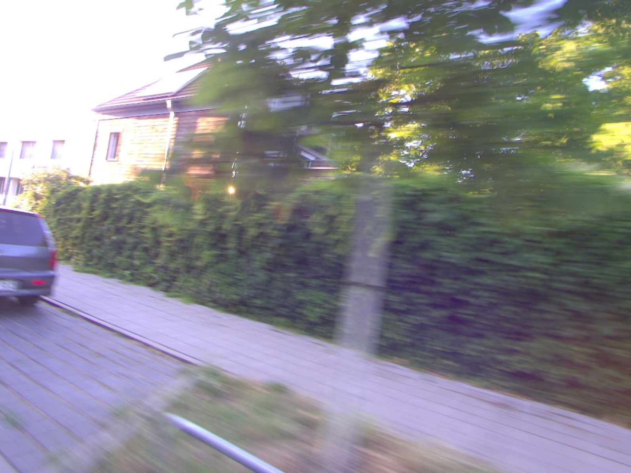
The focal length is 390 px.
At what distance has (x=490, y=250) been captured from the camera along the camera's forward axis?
511cm

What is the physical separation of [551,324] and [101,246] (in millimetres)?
10755

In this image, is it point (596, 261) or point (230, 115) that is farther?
point (596, 261)

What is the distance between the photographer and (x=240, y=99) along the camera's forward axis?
68.8 inches

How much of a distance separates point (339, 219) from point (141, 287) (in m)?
5.68

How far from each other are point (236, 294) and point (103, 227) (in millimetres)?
5177

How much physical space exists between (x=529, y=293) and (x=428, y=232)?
1.48 m

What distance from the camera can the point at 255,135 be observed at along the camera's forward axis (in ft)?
8.37

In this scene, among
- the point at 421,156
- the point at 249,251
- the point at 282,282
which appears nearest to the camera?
the point at 421,156

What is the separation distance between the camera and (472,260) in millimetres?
5167

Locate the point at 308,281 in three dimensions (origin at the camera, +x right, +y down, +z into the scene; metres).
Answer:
(-0.12, 0.76, 6.85)

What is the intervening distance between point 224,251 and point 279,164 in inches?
234

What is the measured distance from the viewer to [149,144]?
613 inches

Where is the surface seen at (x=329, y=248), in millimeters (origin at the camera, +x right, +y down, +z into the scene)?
(226, 198, 6362)

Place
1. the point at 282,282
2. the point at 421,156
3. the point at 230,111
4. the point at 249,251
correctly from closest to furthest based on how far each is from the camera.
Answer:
1. the point at 230,111
2. the point at 421,156
3. the point at 282,282
4. the point at 249,251

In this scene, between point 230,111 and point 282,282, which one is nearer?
point 230,111

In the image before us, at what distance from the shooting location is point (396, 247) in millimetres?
5638

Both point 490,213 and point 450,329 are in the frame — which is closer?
point 490,213

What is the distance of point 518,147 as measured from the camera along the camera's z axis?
234 centimetres

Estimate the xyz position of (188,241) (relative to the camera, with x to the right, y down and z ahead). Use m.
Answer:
(-2.67, 0.10, 8.34)

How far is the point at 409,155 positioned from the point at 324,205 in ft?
9.93

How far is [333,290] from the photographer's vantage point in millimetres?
6559

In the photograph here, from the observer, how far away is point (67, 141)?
3304 centimetres
